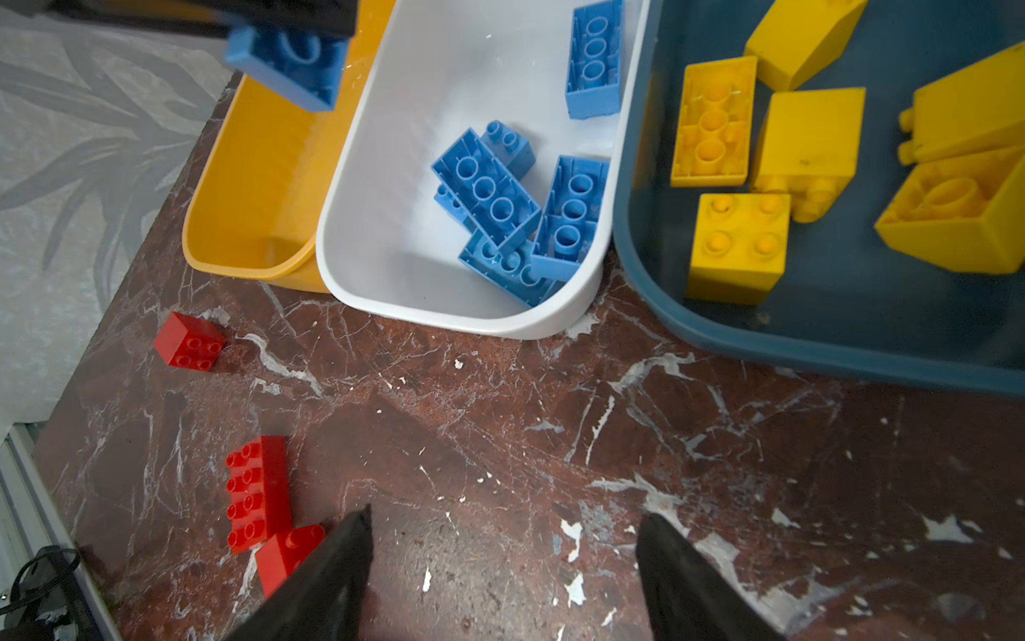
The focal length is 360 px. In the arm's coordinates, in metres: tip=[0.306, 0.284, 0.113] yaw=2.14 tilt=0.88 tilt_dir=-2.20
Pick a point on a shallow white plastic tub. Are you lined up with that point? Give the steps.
Shallow white plastic tub: pixel (471, 63)
Going straight down, the gripper lands at: (577, 494)
Error right in the image ≈ -0.055 m
Error up in the image ≈ 0.289 m
Image right, in the arm's axes = (cos(yaw), sin(yaw)) = (cos(2.14), sin(2.14)) = (-0.539, 0.842)
Image up, in the arm's axes = (-sin(yaw), cos(yaw)) = (-0.842, -0.539)
Move = error right × image right + error up × image up = -0.055 × (-0.539, 0.842) + 0.289 × (-0.842, -0.539) = (-0.214, -0.202) m
Target = tip + move = (0.306, 0.284) + (-0.214, -0.202) = (0.092, 0.082) m
Distance to move = √((-0.214)² + (-0.202)²) = 0.294 m
Lined up (within 0.02 m)? 0.294 ≥ 0.02, so no
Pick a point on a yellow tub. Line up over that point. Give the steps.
Yellow tub: pixel (265, 181)
Going straight down, the gripper lands at: (577, 494)
Error right in the image ≈ -0.250 m
Error up in the image ≈ 0.236 m
Image right, in the arm's axes = (cos(yaw), sin(yaw)) = (cos(2.14), sin(2.14)) = (-0.539, 0.842)
Image up, in the arm's axes = (-sin(yaw), cos(yaw)) = (-0.842, -0.539)
Move = error right × image right + error up × image up = -0.250 × (-0.539, 0.842) + 0.236 × (-0.842, -0.539) = (-0.064, -0.338) m
Target = tip + move = (0.306, 0.284) + (-0.064, -0.338) = (0.242, -0.054) m
Distance to move = √((-0.064)² + (-0.338)²) = 0.344 m
Lined up to begin with (within 0.02 m)? 0.344 ≥ 0.02, so no
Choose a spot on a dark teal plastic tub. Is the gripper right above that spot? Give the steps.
Dark teal plastic tub: pixel (862, 312)
Going straight down, the gripper lands at: (577, 494)
Error right in the image ≈ 0.129 m
Error up in the image ≈ 0.070 m
Image right, in the arm's axes = (cos(yaw), sin(yaw)) = (cos(2.14), sin(2.14)) = (-0.539, 0.842)
Image up, in the arm's axes = (-sin(yaw), cos(yaw)) = (-0.842, -0.539)
Move = error right × image right + error up × image up = 0.129 × (-0.539, 0.842) + 0.070 × (-0.842, -0.539) = (-0.128, 0.071) m
Target = tip + move = (0.306, 0.284) + (-0.128, 0.071) = (0.178, 0.355) m
Distance to move = √((-0.128)² + 0.071²) = 0.146 m
Lined up (within 0.02 m)? 0.146 ≥ 0.02, so no
